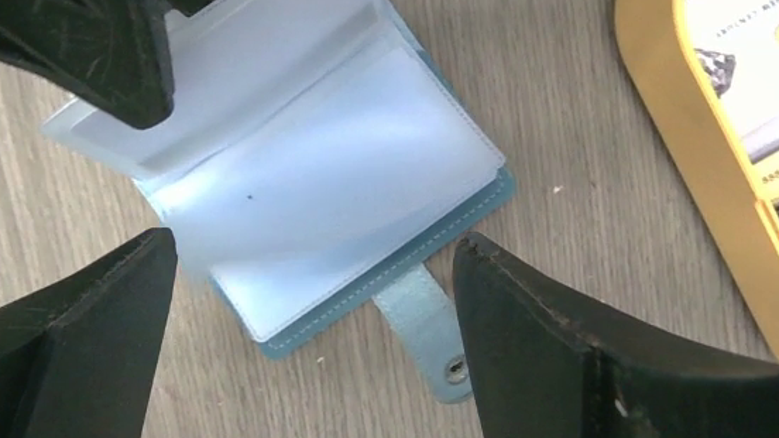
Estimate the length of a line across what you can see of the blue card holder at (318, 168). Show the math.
True size ≈ 11.0 cm
Edges: (185, 272), (415, 43)
Size in the image = √((415 - 185)² + (272 - 43)²) = 325 px
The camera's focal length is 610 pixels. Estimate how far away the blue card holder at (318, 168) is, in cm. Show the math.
Depth = focal length × true size / size in the image = 610 × 11.0 / 325 = 20.6 cm
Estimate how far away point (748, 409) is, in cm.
4.8
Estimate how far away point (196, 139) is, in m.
0.19
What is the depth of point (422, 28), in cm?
20.3
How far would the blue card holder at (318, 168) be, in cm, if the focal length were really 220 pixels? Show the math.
Depth = focal length × true size / size in the image = 220 × 11.0 / 325 = 7.4 cm
